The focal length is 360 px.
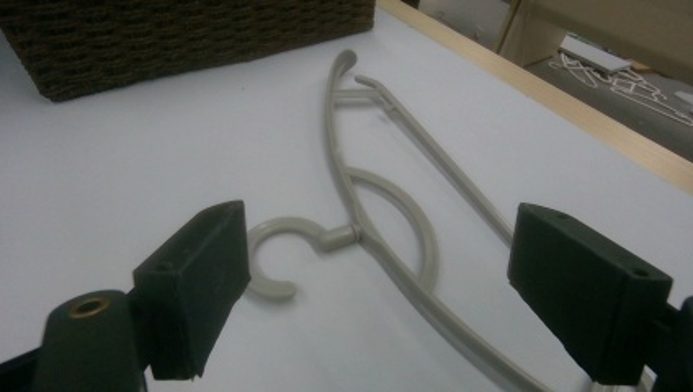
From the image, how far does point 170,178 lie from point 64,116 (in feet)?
0.433

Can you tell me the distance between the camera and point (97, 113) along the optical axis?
1.034 ft

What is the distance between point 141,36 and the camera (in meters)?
0.325

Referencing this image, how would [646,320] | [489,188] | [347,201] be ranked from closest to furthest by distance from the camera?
[646,320] < [347,201] < [489,188]

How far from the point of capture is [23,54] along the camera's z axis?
0.289m

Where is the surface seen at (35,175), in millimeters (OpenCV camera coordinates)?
(-231, -15, 262)

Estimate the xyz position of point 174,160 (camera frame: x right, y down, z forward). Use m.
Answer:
(-0.138, -0.028, 0.284)

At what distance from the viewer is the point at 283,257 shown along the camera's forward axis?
0.233 meters

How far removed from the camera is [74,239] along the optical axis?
0.229 m

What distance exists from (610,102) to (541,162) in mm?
1823

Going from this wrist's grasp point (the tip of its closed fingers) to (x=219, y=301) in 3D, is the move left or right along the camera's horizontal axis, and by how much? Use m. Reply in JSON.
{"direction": "left", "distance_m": 0.037}

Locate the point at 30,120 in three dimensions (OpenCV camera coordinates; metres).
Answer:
(-0.270, -0.065, 0.302)

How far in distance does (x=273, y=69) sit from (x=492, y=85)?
0.249 metres

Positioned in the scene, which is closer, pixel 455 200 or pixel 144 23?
pixel 455 200

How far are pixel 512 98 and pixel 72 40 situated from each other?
1.396 ft

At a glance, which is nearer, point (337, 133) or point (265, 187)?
point (265, 187)

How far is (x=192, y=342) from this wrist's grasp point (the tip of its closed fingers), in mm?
63

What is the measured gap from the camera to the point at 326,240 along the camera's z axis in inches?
9.25

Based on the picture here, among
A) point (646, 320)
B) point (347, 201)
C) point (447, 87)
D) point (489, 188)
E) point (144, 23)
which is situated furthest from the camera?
point (447, 87)

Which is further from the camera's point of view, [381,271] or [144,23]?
[144,23]

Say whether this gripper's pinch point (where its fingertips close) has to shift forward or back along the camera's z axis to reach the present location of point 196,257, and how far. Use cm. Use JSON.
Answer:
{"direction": "back", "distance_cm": 4.2}

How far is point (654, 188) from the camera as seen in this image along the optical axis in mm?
307

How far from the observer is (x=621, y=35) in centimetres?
129.4

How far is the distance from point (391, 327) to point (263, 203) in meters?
0.126

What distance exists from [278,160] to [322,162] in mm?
36

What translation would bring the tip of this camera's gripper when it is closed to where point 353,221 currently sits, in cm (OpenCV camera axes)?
(-0.3, 1.2, 14.3)

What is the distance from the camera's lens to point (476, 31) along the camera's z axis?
211.4 cm
